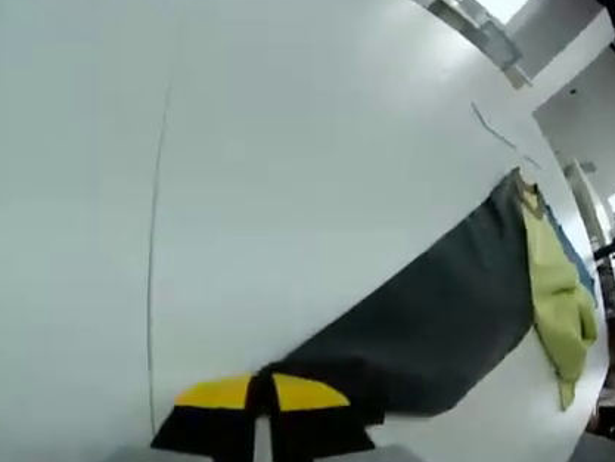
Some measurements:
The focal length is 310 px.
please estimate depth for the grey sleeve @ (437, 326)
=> 18.8 cm
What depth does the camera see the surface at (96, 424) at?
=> 8.3 cm
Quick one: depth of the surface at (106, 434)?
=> 8.3 cm
